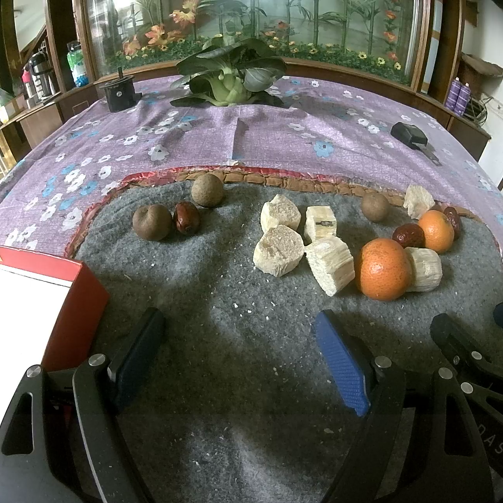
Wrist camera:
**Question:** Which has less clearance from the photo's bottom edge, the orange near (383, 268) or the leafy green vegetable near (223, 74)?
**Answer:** The orange

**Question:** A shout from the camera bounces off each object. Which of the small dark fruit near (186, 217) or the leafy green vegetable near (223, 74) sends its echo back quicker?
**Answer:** The small dark fruit

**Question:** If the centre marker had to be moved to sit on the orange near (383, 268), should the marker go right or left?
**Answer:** Right

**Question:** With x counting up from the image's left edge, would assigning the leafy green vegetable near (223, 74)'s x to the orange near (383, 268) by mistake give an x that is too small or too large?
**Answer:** Too small

